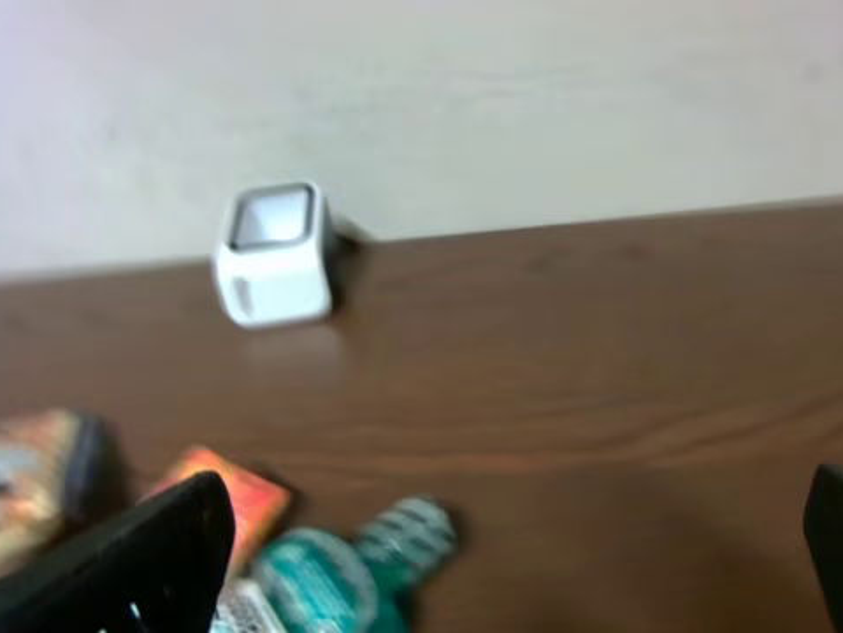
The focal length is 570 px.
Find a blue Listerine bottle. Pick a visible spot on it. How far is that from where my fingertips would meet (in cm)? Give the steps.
Where the fingertips would meet: pixel (508, 523), depth ≈ 9.5 cm
Blue Listerine bottle: pixel (332, 582), depth ≈ 22.8 cm
Forward = object depth - fingertip depth = 22.8 - 9.5 = 13.3 cm
Right of the fingertips ≈ -7.1 cm
Down from the fingertips ≈ 7.3 cm
Distance = √(forward² + right² + down²) = √(13.3² + (-7.1)² + 7.3²) = 16.8 cm
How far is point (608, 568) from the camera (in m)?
0.261
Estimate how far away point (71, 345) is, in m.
0.498
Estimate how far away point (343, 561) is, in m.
0.237
